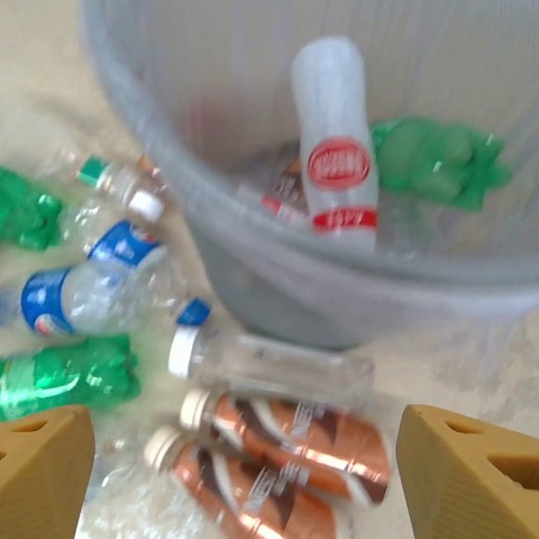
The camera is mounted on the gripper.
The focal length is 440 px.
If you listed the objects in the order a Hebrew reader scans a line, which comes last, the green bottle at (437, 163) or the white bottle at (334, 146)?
the white bottle
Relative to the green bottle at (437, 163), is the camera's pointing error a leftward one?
yes
